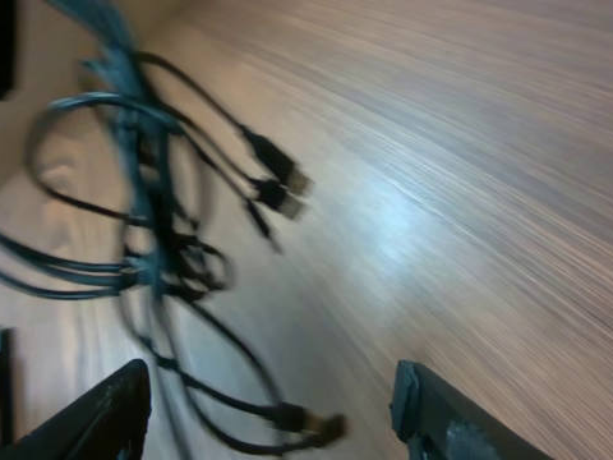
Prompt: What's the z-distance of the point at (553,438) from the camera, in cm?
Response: 22.0

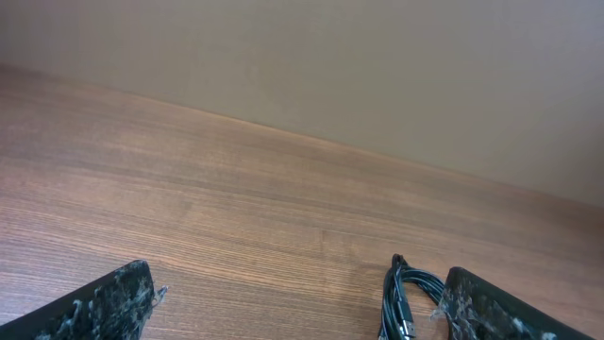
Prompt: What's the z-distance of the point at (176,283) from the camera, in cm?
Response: 27.2

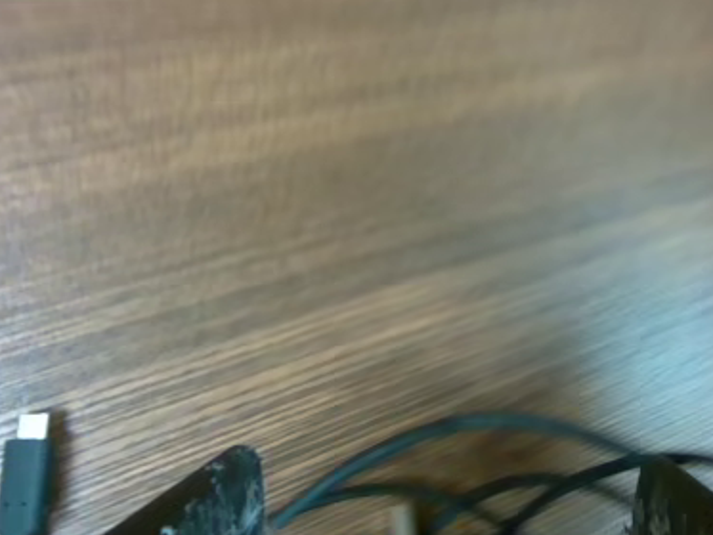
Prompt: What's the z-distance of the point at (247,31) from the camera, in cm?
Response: 21.6

